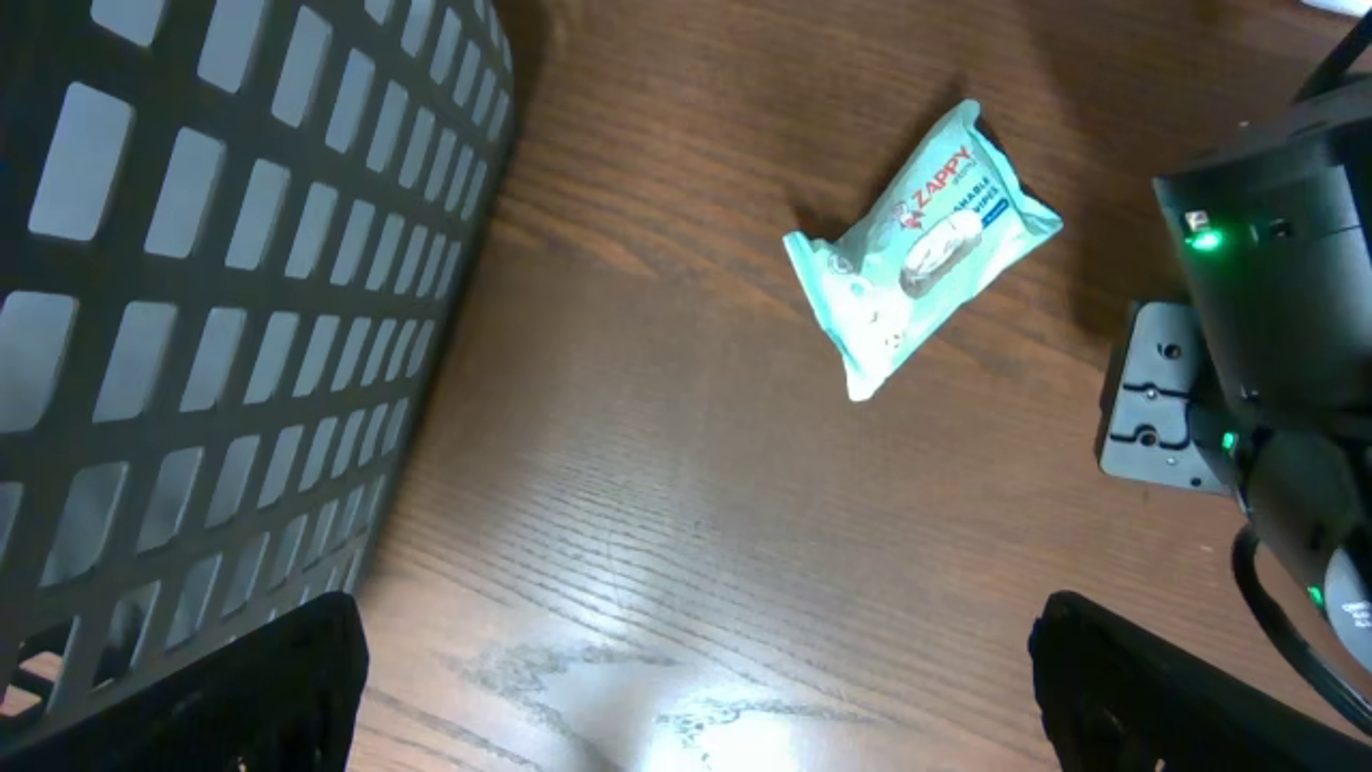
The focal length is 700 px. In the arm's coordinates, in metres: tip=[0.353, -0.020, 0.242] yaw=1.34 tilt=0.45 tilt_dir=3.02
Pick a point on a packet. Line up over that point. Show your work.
Packet: at (955, 224)
Spot straight below the gripper: (715, 452)
Offset right in the picture ≈ 0.102 m
Offset up in the picture ≈ 0.104 m
Picture right, in the arm's axes = (cos(yaw), sin(yaw)) = (cos(1.34), sin(1.34)) = (0.229, 0.973)
Picture up, in the arm's axes = (-sin(yaw), cos(yaw)) = (-0.973, 0.229)
Move = offset right × picture right + offset up × picture up = 0.102 × (0.229, 0.973) + 0.104 × (-0.973, 0.229) = (-0.078, 0.123) m
New position = tip + move = (0.353, -0.020) + (-0.078, 0.123) = (0.275, 0.103) m
Length of the move = √((-0.078)² + 0.123²) = 0.146 m
Already lined up (within 0.02 m)? 0.146 ≥ 0.02, so no
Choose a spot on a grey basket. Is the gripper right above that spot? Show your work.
Grey basket: at (254, 142)
Spot straight below the gripper: (715, 452)
Offset right in the picture ≈ -0.104 m
Offset up in the picture ≈ 0.088 m
Picture right, in the arm's axes = (cos(yaw), sin(yaw)) = (cos(1.34), sin(1.34)) = (0.229, 0.973)
Picture up, in the arm's axes = (-sin(yaw), cos(yaw)) = (-0.973, 0.229)
Move = offset right × picture right + offset up × picture up = -0.104 × (0.229, 0.973) + 0.088 × (-0.973, 0.229) = (-0.109, -0.081) m
New position = tip + move = (0.353, -0.020) + (-0.109, -0.081) = (0.244, -0.101) m
Length of the move = √((-0.109)² + (-0.081)²) = 0.136 m
Lined up (within 0.02 m)? 0.136 ≥ 0.02, so no
